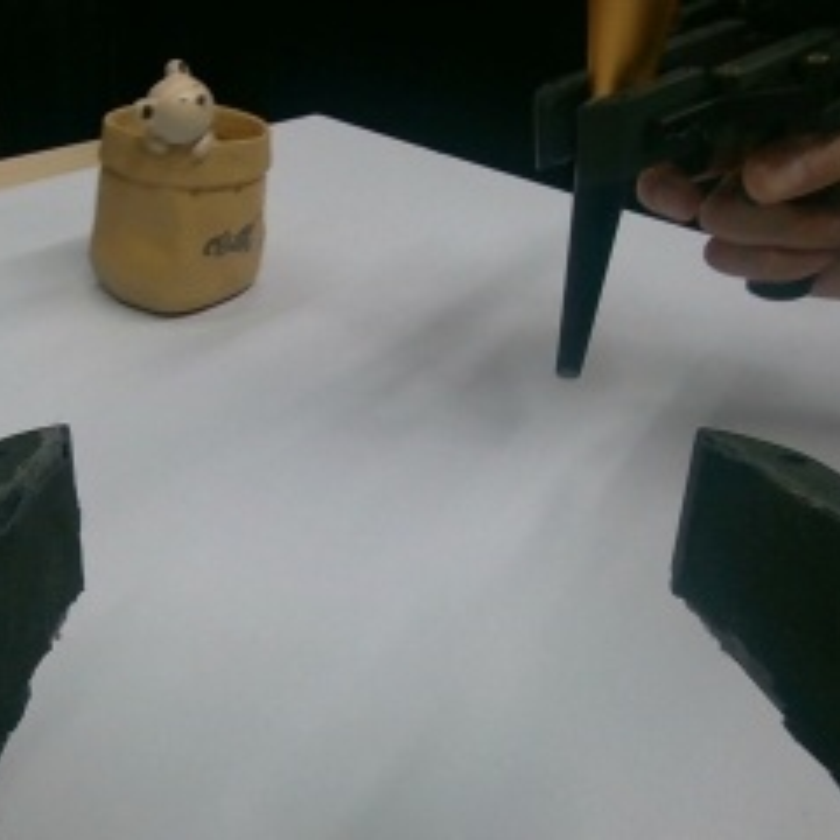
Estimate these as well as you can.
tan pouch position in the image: (x=183, y=218)
